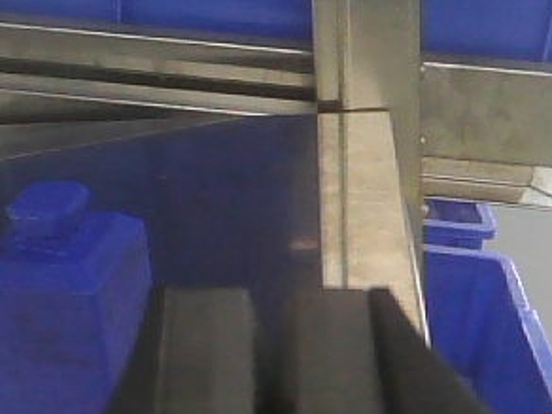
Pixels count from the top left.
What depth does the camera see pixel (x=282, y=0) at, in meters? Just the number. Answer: 0.597
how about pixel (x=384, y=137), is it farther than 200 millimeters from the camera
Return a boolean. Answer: true
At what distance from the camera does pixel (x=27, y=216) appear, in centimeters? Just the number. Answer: 28.6
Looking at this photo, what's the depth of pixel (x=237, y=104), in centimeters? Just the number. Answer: 58.0
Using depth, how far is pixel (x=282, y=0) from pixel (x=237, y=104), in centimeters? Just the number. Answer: 7.8
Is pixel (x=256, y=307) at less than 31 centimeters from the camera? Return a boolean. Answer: false
